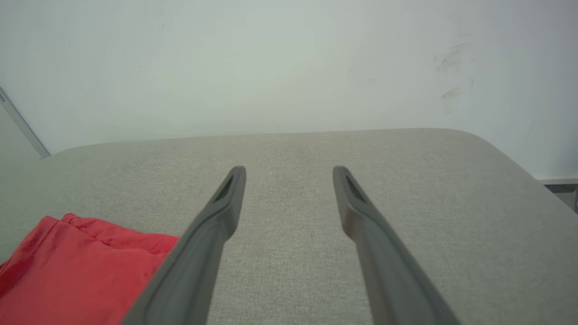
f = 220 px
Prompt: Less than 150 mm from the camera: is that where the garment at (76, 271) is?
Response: nope

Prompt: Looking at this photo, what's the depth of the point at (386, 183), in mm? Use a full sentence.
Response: Along the camera's viewing axis, the point at (386, 183) is 323 mm out.

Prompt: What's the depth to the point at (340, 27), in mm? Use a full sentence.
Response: In this image, the depth of the point at (340, 27) is roughly 529 mm.

